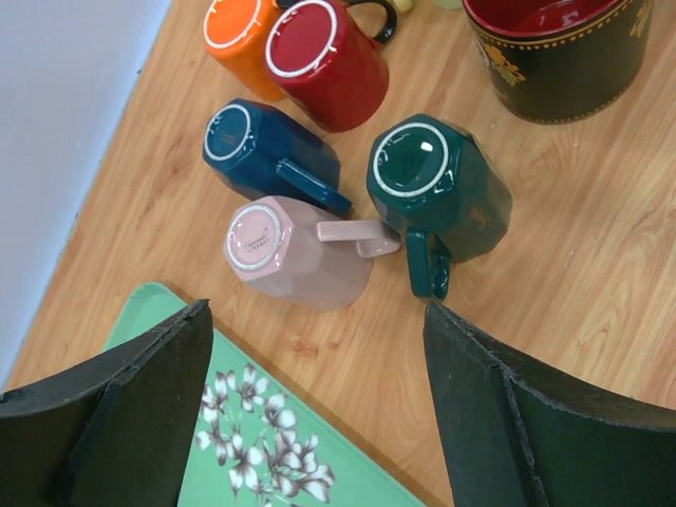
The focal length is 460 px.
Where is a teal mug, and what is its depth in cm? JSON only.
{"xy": [442, 198], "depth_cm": 26.4}
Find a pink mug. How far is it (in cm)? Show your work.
Location: (298, 252)
Endpoints: (297, 303), (321, 210)
Size in pixels = sqrt((321 - 297)^2 + (303 - 210)^2) = 96 px
Physical size ≈ 7.1 cm
Depth = focal length * physical size / size in pixels = 460 * 7.1 / 96 = 34.0 cm
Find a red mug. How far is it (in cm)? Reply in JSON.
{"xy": [326, 66], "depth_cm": 35.9}
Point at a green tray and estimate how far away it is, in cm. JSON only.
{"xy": [270, 453], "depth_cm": 40.2}
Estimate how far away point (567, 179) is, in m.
0.330
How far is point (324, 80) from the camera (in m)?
0.370
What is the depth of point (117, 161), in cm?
61.7
